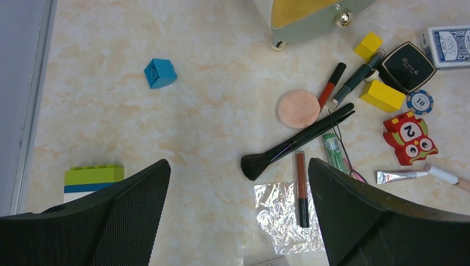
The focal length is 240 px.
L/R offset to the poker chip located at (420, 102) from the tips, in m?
0.276 m to the right.
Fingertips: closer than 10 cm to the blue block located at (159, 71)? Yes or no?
No.
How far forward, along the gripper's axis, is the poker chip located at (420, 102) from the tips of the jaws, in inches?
7.4 in.
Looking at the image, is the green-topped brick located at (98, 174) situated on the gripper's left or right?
Left.
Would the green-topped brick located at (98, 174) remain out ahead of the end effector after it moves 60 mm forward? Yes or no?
Yes.
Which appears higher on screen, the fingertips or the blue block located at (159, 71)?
The blue block located at (159, 71).
